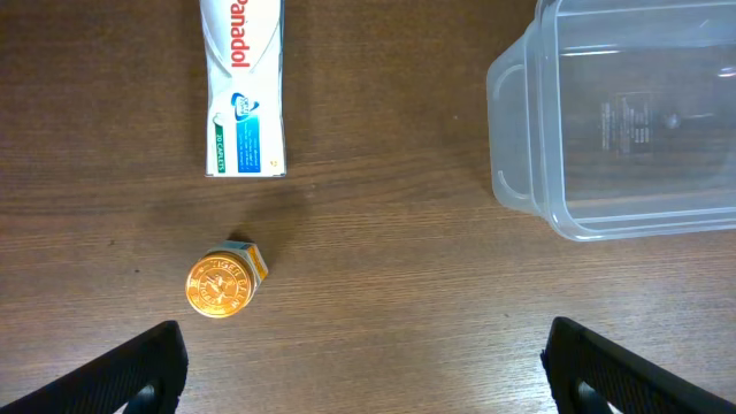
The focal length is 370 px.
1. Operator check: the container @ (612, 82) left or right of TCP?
Right, as far as I can tell.
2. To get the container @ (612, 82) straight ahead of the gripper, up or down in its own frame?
To aim directly at the container @ (612, 82), the end effector must shift, in its own frame, up.
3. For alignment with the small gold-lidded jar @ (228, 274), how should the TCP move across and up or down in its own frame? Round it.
Move the gripper 8 centimetres left and 6 centimetres down.
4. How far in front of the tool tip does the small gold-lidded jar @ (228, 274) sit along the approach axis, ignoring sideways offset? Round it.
I'd say 11 centimetres.
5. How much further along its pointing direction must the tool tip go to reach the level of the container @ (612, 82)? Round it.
That'd be 23 centimetres.
